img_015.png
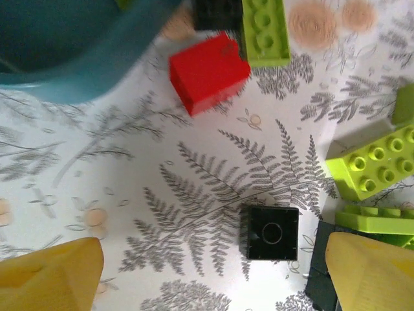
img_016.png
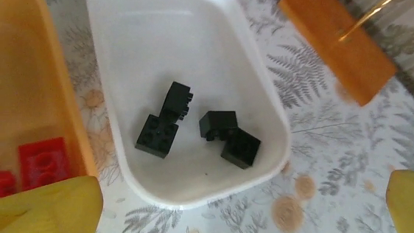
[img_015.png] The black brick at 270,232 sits 70mm from the gripper's fingertips.
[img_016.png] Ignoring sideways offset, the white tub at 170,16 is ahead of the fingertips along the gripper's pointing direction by 297mm.
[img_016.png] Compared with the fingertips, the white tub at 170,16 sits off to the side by 89mm left.
